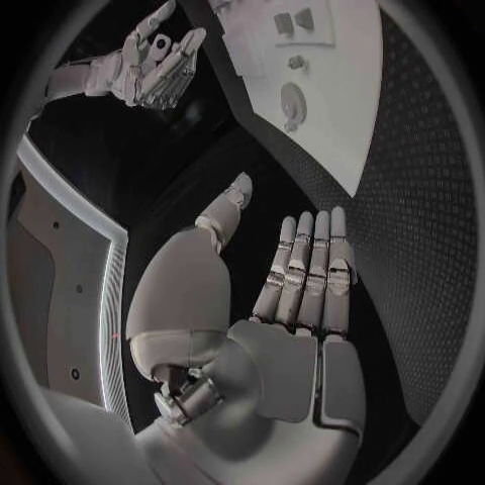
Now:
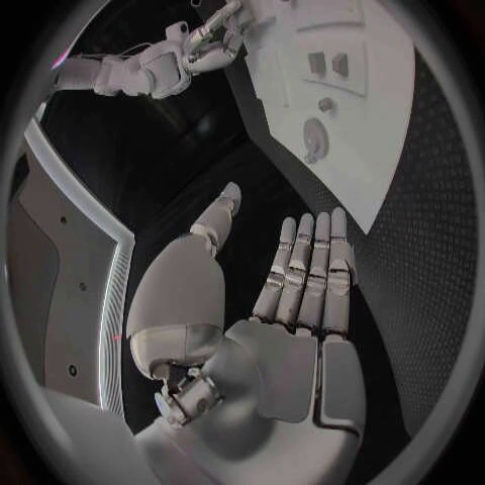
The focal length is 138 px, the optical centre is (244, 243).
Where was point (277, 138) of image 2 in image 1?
[259, 114]
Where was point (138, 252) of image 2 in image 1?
[132, 247]
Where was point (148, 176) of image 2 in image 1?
[138, 169]
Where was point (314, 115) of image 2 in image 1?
[289, 79]
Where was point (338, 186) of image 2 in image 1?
[321, 150]
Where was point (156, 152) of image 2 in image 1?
[144, 144]
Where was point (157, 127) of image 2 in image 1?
[144, 119]
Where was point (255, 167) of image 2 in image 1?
[245, 150]
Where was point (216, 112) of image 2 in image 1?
[203, 98]
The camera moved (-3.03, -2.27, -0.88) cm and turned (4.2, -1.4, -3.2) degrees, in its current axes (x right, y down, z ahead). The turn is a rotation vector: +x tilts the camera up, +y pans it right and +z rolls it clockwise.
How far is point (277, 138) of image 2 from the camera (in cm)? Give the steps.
In image 1: (259, 114)
Lens distortion: too large to triangulate
Depth ≈ 38.0 cm
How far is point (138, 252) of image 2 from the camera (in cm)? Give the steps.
In image 1: (132, 247)
Lens distortion: too large to triangulate
Depth ≈ 164.3 cm
